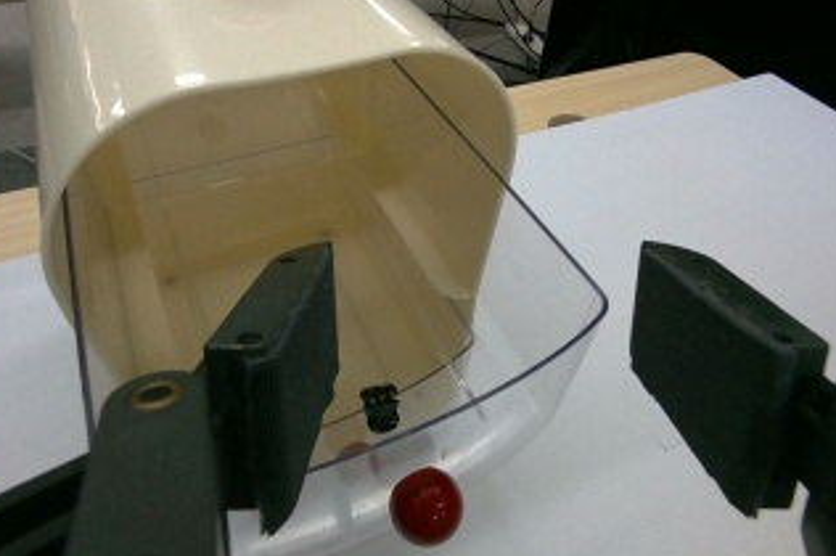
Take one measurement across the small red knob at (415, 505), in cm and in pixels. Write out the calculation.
Actual size ≈ 1.6 cm
Endpoints: (390, 505), (461, 505)
Size in pixels = 461 - 390 = 71 px
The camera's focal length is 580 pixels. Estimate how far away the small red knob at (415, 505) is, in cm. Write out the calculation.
Depth = focal length × actual size / size in pixels = 580 × 1.6 / 71 = 13.1 cm
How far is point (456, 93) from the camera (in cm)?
18.8
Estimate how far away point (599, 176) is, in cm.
46.4
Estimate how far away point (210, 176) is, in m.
0.305
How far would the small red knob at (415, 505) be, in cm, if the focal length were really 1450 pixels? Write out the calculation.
Depth = focal length × actual size / size in pixels = 1450 × 1.6 / 71 = 32.7 cm
